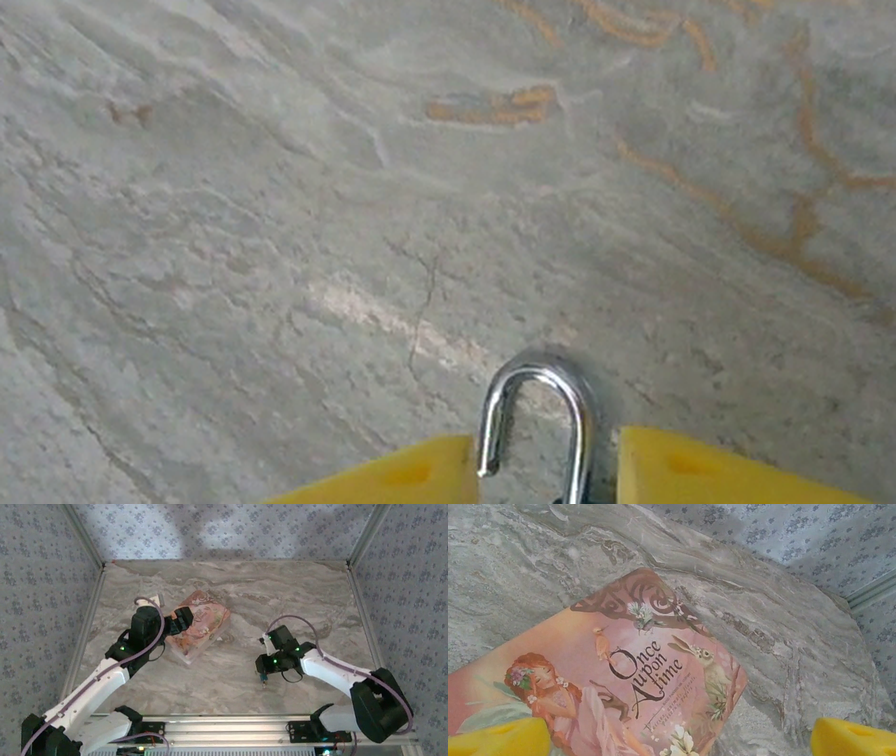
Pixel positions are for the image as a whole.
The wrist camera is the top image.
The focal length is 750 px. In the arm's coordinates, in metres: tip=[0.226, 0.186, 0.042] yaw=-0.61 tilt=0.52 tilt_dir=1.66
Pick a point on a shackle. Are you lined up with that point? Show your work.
Shackle: at (581, 436)
Going straight down, the gripper lands at: (612, 392)
Gap right in the picture ≈ -0.004 m
Gap up in the picture ≈ -0.008 m
Picture right, in the arm's axes = (cos(yaw), sin(yaw)) = (cos(-0.61), sin(-0.61)) = (0.820, -0.573)
Picture up, in the arm's axes = (-sin(yaw), cos(yaw)) = (0.573, 0.820)
Move = gap right * picture right + gap up * picture up = -0.004 * (0.820, -0.573) + (-0.008) * (0.573, 0.820) = (-0.008, -0.004) m
Target = tip + move = (0.226, 0.186) + (-0.008, -0.004) = (0.218, 0.182) m
Distance to move = sqrt((-0.008)^2 + (-0.004)^2) = 0.009 m
Lined up (within 0.02 m)? 0.009 < 0.02, so yes
